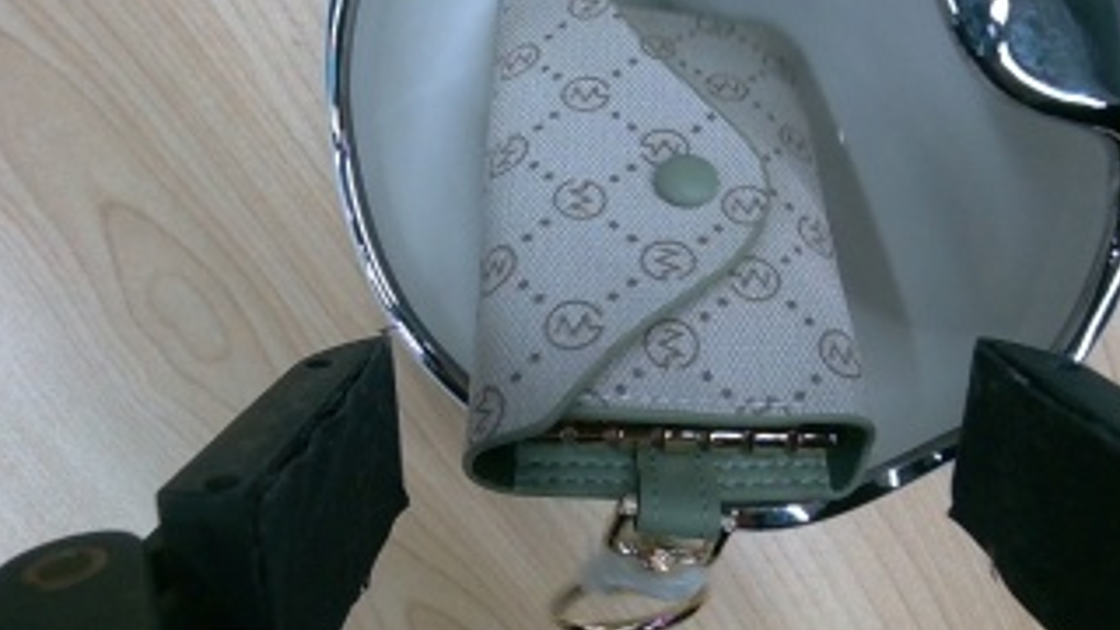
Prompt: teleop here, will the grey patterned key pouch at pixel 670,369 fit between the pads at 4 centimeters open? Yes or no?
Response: No.

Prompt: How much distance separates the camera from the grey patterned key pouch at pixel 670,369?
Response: 11.3 centimeters.

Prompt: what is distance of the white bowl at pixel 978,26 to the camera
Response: 9.2 centimeters.

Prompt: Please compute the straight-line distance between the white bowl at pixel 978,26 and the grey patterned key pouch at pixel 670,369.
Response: 6.0 centimeters.

